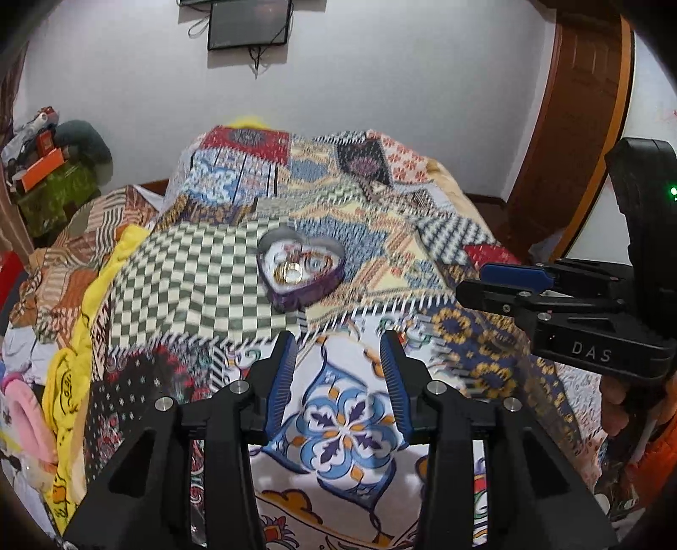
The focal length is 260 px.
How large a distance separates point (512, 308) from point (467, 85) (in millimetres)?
1800

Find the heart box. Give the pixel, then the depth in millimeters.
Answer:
[301, 271], 274 millimeters

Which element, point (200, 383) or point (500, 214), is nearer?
point (200, 383)

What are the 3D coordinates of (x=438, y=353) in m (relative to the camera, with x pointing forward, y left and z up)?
(0.203, -0.084, -0.068)

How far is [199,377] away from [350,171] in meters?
0.636

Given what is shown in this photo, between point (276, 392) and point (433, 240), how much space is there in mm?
331

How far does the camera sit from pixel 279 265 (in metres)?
0.279

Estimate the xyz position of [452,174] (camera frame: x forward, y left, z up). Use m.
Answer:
(1.720, -0.843, 0.734)

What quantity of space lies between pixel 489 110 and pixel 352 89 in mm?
1015

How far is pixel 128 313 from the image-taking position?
22.3cm

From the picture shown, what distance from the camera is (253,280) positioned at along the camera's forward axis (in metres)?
0.285

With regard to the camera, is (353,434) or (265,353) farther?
(265,353)

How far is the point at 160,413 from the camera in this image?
0.194ft

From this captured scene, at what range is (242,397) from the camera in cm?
7.4

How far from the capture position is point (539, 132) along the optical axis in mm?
1345

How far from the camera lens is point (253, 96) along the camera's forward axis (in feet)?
3.532

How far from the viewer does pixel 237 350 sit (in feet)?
0.718

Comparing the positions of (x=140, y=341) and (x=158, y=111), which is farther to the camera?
(x=158, y=111)
